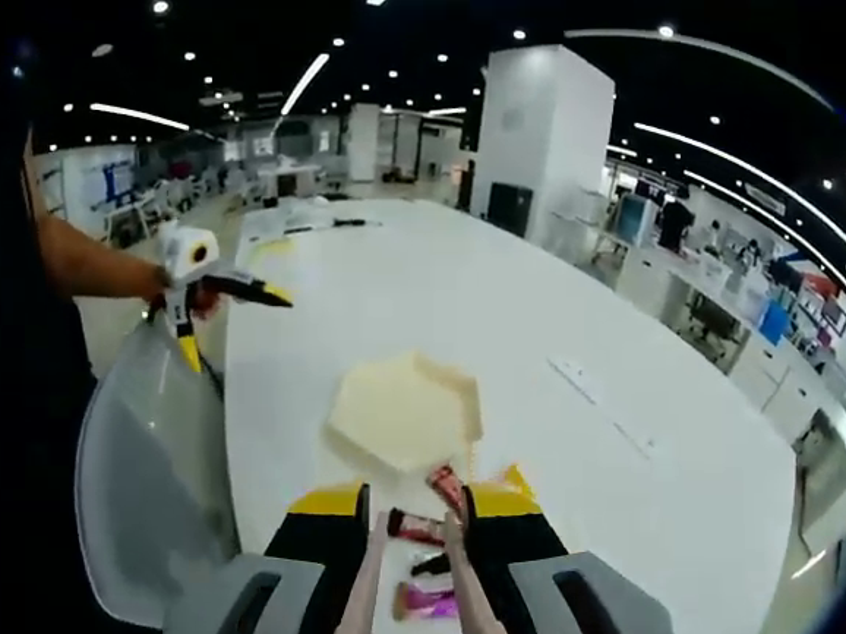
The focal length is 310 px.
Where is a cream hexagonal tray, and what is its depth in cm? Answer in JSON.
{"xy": [409, 410], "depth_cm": 44.4}
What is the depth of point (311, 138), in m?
5.146
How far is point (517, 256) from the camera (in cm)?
109.7
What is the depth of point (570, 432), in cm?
43.4
